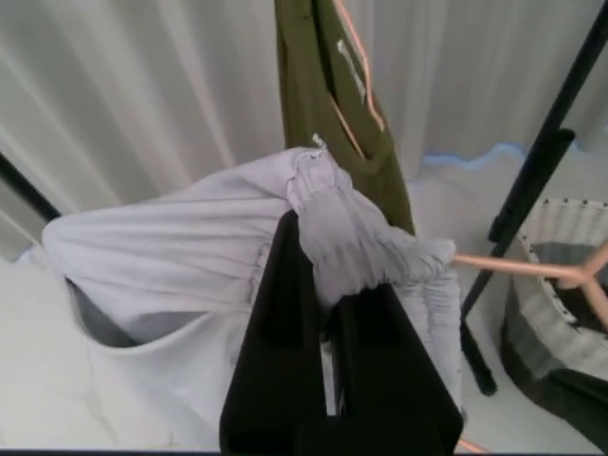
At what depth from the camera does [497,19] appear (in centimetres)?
111.6

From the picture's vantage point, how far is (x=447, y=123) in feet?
4.711

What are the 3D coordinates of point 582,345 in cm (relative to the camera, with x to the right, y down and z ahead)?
(50.7, 21.5, 78.0)

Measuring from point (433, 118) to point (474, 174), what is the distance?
307 mm

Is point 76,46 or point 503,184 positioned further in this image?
point 503,184

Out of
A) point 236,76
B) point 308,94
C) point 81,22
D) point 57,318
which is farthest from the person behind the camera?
point 57,318

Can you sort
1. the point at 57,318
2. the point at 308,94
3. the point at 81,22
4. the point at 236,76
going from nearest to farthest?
1. the point at 308,94
2. the point at 81,22
3. the point at 236,76
4. the point at 57,318

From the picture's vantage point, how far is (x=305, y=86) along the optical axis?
1.610ft

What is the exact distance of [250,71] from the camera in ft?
3.646

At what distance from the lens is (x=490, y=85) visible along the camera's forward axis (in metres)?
1.320

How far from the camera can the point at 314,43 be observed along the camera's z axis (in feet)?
1.442

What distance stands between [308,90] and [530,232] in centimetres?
75.3

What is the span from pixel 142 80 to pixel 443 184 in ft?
3.540

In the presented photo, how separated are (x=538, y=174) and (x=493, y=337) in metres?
0.676

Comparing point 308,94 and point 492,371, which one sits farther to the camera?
point 492,371

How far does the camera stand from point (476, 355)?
3.777 feet

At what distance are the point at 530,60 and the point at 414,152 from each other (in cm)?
42.3

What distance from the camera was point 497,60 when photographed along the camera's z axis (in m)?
1.240

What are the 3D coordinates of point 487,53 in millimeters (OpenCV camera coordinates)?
(520, -497, 1208)

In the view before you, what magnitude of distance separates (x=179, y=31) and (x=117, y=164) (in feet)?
1.639

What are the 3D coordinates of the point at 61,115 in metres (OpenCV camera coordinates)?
(-0.652, -0.302, 1.068)

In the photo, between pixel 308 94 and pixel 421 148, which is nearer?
pixel 308 94

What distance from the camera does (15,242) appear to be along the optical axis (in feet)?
4.774
